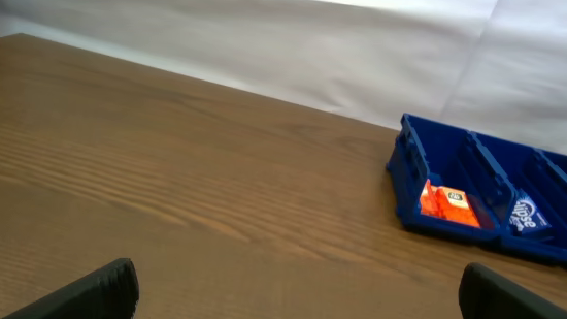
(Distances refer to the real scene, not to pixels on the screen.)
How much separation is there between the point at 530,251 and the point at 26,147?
1.859ft

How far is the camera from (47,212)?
302 mm

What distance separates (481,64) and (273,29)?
1.099 ft

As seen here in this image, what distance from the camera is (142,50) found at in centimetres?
59.7

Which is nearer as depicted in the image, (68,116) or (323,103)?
(68,116)

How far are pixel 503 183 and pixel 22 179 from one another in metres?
0.493

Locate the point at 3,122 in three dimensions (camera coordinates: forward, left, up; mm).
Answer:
(397, 328, 44)

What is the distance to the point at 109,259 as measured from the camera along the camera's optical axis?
0.276m

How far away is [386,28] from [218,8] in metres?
0.267

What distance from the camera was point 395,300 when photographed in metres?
0.297

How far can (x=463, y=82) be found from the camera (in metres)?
0.533

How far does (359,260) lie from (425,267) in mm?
72

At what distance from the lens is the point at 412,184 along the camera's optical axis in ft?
1.219

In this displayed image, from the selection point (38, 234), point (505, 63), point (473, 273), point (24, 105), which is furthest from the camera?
point (505, 63)

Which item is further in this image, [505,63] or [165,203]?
[505,63]

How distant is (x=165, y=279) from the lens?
27.1cm

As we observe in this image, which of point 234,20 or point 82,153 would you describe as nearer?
point 82,153

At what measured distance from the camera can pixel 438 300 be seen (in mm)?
307

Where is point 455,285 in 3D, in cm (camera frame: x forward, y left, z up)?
(32.5, -17.1, -12.5)

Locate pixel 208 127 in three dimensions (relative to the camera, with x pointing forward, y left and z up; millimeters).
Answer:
(480, 106, 46)

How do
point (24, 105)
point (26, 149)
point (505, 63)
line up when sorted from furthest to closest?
point (505, 63), point (24, 105), point (26, 149)

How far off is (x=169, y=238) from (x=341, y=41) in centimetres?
39.7

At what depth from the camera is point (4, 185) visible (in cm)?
31.8
